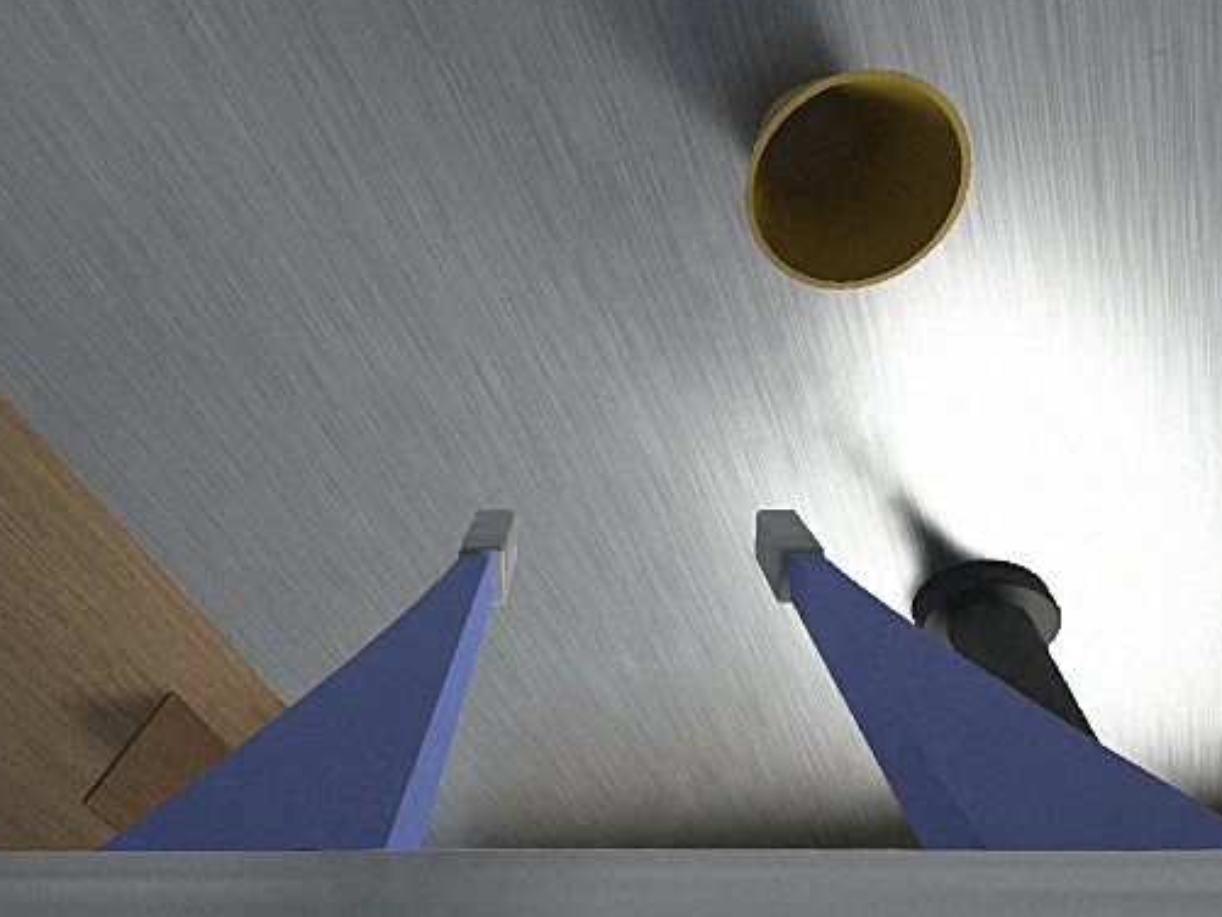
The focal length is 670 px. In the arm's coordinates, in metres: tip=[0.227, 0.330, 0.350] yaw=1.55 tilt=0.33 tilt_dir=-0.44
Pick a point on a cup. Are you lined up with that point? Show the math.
Cup: pixel (857, 176)
Going straight down, the gripper lands at: (679, 206)
Offset right in the image ≈ 0.087 m
Offset up in the image ≈ 0.021 m
Image right, in the arm's axes = (cos(yaw), sin(yaw)) = (cos(1.55), sin(1.55)) = (0.021, 1.000)
Image up, in the arm's axes = (-sin(yaw), cos(yaw)) = (-1.000, 0.021)
Move = offset right · image right + offset up · image up = 0.087 · (0.021, 1.000) + 0.021 · (-1.000, 0.021) = (-0.019, 0.087) m
Goal = tip + move = (0.227, 0.330) + (-0.019, 0.087) = (0.208, 0.417) m
Distance to move = √((-0.019)² + 0.087²) = 0.089 m
Lined up (within 0.02 m)? 0.089 ≥ 0.02, so no
